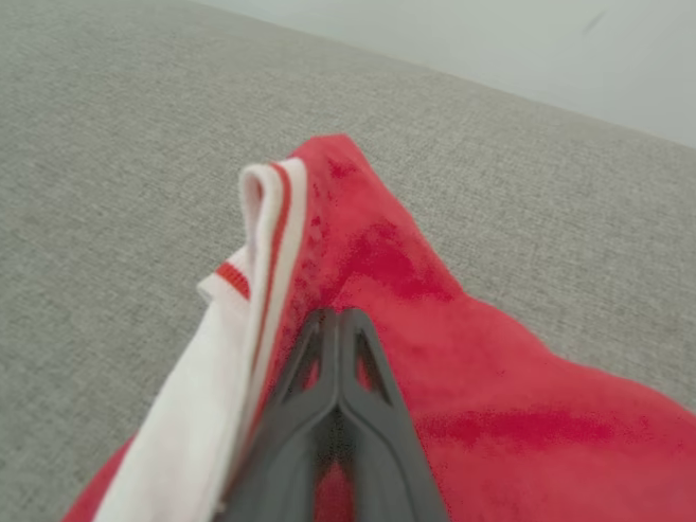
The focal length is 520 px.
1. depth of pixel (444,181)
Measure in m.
Somewhere near 0.181 metres.
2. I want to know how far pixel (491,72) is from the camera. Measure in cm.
44.0 centimetres, roughly.
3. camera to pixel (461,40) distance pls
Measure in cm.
Looks like 43.5 centimetres.
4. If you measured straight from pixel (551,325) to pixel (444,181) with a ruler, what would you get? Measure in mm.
Roughly 64 millimetres in a straight line.
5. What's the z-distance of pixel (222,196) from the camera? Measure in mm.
Estimated at 163 millimetres.
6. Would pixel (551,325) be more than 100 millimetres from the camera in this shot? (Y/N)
Y
